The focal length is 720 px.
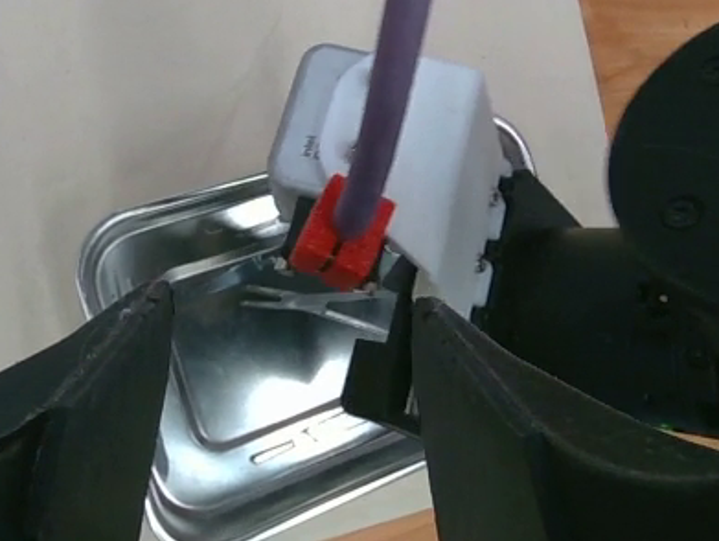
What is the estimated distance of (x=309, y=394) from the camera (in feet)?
1.25

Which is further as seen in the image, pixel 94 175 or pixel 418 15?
pixel 94 175

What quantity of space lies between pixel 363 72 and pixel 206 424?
24.3 centimetres

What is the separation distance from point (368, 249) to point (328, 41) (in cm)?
28.3

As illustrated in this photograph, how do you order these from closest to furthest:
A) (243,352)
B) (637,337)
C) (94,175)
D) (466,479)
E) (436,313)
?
(466,479) < (436,313) < (637,337) < (94,175) < (243,352)

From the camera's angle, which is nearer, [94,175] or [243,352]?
[94,175]

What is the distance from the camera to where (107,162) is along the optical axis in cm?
34.9

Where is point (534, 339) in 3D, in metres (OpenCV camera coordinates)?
(0.048, 0.019, 0.207)

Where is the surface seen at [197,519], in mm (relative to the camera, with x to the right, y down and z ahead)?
(-79, 121, 352)

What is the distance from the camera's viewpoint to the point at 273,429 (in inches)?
14.70

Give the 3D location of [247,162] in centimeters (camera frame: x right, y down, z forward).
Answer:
(-6.0, -5.7, 37.5)

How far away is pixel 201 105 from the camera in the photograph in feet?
1.21

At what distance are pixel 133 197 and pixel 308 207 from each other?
0.714 ft

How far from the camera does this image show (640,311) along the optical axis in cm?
18.9

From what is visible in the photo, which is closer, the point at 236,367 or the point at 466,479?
the point at 466,479

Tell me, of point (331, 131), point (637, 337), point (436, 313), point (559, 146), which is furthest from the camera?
point (559, 146)

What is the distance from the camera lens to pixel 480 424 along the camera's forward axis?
9.8 centimetres

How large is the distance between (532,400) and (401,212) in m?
0.07

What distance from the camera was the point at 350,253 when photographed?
141 millimetres

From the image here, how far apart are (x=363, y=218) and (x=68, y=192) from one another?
253 mm

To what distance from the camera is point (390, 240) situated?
0.531 ft

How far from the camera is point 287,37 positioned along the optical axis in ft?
1.27

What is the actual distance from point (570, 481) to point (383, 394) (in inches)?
5.17
